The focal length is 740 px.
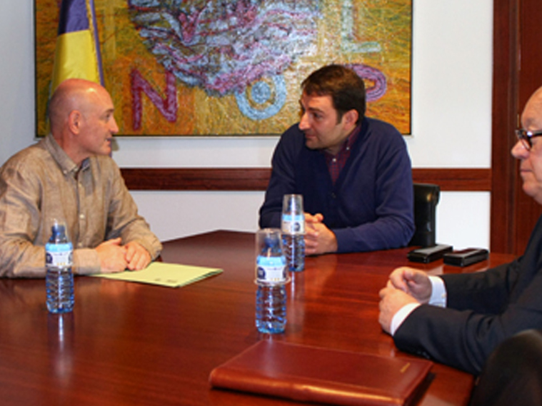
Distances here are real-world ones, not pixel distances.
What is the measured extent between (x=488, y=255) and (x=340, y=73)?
98 cm

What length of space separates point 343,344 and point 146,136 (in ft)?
9.79

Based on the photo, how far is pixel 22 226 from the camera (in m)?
2.31

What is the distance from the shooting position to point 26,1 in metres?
4.42

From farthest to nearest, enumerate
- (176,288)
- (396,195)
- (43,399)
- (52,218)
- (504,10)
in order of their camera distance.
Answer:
(504,10)
(396,195)
(52,218)
(176,288)
(43,399)

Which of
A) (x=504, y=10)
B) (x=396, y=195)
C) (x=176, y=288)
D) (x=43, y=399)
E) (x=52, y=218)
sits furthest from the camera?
(x=504, y=10)

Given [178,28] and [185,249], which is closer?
[185,249]

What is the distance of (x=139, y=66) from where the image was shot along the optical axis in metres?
4.32

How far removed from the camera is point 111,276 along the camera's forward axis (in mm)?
2219

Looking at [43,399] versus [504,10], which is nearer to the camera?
[43,399]

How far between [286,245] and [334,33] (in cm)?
214

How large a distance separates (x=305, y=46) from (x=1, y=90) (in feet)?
6.31

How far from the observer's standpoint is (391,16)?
4.11 metres

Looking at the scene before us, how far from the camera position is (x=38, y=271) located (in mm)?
2167

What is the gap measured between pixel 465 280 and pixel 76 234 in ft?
4.53

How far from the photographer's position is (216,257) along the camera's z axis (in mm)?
2573

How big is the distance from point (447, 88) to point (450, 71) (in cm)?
9

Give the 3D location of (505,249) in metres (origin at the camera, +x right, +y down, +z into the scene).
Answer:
(1.27, 0.25, 4.23)

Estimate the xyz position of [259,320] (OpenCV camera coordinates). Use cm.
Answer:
(-3, 27, 172)

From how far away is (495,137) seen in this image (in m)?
4.15

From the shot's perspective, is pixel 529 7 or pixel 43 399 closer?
pixel 43 399

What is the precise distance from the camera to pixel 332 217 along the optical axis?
324 cm

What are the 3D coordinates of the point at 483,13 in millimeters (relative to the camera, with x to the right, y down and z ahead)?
(1144, -1032, 4106)
